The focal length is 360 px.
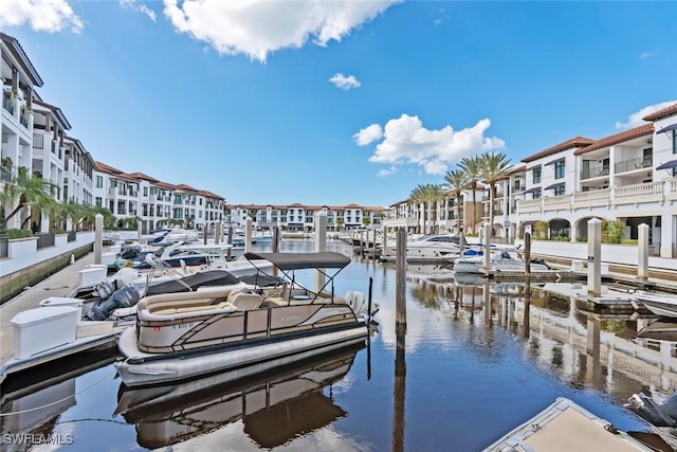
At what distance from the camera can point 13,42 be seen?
21.7m

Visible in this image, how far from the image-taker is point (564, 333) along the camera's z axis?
37.3 feet

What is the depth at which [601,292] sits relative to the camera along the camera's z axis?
14898 mm

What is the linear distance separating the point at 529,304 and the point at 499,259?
9.04 m

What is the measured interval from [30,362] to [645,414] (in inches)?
417

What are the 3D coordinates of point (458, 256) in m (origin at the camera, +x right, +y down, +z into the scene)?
(10.22, 2.61, 31.02)

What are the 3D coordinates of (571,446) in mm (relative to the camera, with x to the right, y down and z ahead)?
(2940, 2773, 4594)

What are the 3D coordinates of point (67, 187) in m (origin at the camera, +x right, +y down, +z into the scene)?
(-27.71, -3.89, 37.22)

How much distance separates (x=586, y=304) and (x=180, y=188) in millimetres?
74075

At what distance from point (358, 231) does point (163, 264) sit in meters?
52.4

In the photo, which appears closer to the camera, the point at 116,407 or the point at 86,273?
the point at 116,407

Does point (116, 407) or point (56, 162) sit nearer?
point (116, 407)

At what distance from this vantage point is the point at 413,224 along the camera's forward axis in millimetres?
72938

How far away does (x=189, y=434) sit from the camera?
5.77 m

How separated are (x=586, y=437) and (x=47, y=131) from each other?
38.3 meters

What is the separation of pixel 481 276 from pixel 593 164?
22.3m

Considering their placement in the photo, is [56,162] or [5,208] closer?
[5,208]

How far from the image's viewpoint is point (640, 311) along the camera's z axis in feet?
45.0

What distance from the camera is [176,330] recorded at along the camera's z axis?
7199 mm

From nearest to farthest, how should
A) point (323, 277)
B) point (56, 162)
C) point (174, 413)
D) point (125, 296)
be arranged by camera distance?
point (174, 413) < point (125, 296) < point (323, 277) < point (56, 162)

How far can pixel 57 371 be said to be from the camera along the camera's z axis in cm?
768

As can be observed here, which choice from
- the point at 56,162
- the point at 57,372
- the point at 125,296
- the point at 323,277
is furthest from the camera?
the point at 56,162

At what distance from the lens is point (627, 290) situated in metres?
17.4
